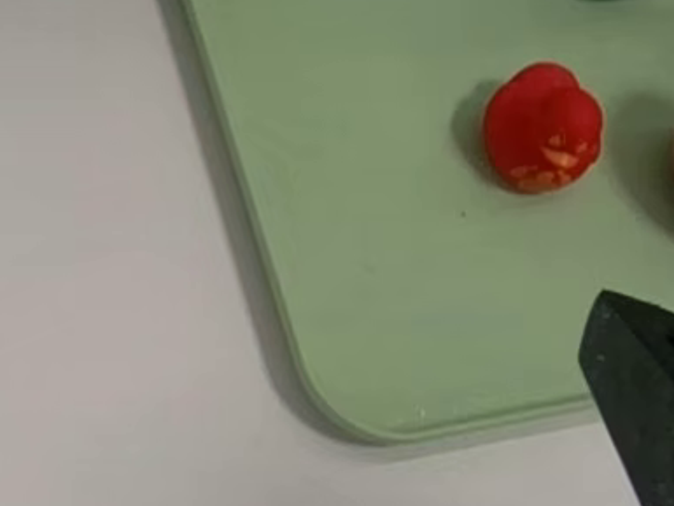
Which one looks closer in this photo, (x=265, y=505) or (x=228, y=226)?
(x=265, y=505)

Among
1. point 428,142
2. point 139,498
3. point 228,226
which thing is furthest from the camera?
point 428,142

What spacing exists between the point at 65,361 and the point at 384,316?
119 millimetres

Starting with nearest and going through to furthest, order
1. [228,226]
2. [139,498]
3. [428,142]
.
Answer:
1. [139,498]
2. [228,226]
3. [428,142]

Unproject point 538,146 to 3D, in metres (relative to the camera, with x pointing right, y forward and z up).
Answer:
(0.071, 0.450, 0.038)

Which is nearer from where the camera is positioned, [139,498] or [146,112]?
[139,498]

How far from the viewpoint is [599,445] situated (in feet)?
1.424

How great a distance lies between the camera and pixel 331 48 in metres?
0.478

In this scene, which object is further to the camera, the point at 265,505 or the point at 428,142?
the point at 428,142

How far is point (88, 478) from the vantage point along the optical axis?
1.188 feet

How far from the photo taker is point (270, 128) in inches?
17.71

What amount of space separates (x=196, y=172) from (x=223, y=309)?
57 mm

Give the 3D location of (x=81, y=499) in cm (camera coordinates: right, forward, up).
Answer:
(-8.3, 35.8, -8.1)

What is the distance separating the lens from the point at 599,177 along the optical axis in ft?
1.608

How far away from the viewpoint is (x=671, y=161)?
507mm

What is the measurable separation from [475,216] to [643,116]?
0.097 metres

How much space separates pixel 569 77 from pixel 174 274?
6.87 inches

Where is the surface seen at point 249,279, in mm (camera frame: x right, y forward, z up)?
(-33, 418, -10)

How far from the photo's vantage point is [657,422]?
0.120 metres

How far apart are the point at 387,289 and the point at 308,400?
5.5cm

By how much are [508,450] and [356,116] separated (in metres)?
0.143

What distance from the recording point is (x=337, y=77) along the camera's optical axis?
18.55 inches

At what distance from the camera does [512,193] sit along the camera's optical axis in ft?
1.550
